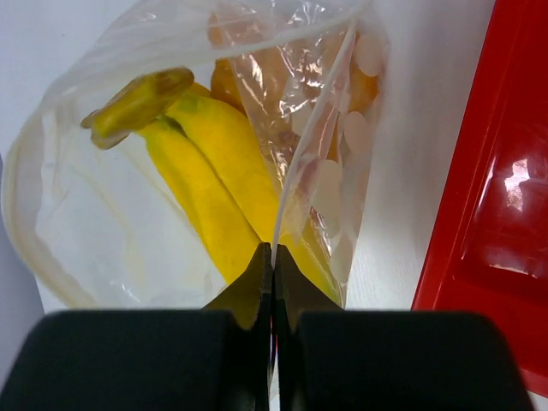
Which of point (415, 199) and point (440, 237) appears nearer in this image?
point (440, 237)

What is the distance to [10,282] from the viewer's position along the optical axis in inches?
24.50

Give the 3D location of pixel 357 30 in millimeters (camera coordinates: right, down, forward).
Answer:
(59, -131, 243)

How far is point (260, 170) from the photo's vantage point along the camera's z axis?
0.661 ft

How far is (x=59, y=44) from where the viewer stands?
1.482 ft

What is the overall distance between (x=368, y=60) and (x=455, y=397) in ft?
0.811

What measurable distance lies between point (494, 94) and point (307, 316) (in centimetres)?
18.0

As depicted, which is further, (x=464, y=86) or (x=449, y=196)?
(x=464, y=86)

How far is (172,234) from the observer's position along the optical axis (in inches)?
15.78

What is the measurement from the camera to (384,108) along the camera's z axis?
26.1 cm

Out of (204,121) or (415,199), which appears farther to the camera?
(415,199)

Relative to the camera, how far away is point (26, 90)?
51.4cm

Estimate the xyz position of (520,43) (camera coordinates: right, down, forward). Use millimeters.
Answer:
(118, -80, 161)

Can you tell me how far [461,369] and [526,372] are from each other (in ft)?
0.665

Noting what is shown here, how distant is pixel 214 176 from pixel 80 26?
1.202ft

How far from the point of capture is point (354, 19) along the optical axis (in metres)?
0.250

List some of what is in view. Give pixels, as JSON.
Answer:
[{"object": "thin zipper strip", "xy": [300, 147]}]

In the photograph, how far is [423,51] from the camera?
240mm
